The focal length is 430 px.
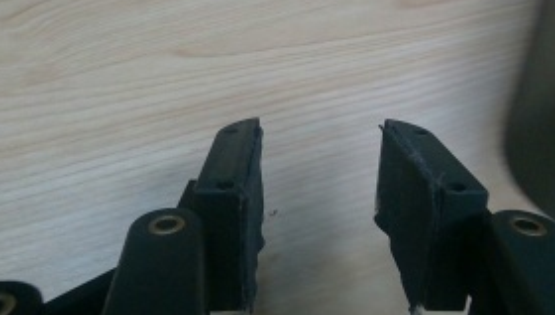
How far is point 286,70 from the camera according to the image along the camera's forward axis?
15.1cm

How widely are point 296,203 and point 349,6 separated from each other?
0.087 meters

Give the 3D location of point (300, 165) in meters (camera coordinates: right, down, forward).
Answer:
(0.007, 0.002, 0.133)

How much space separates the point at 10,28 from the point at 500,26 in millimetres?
186

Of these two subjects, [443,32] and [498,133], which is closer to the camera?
[498,133]

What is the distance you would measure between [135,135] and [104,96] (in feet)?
0.064

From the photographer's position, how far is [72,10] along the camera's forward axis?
0.158 m

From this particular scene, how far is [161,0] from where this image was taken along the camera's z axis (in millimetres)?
163

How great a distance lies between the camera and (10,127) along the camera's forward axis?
0.437ft

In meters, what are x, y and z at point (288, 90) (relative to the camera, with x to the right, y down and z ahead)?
(0.004, -0.023, 0.147)

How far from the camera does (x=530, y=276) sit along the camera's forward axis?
6.0 cm

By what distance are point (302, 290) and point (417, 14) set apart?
0.117 m

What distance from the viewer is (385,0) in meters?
0.171

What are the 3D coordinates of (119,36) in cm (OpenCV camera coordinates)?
(-5.7, -4.4, 15.3)

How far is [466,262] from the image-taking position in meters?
0.076

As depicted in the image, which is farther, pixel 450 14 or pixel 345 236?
pixel 450 14

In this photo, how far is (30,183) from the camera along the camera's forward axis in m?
0.125

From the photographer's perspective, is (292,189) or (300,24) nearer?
(292,189)

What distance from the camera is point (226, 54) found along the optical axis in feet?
0.499

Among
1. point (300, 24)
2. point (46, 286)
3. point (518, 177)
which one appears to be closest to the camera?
point (46, 286)

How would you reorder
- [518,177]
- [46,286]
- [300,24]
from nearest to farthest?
[46,286] → [518,177] → [300,24]

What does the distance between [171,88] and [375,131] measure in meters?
0.070
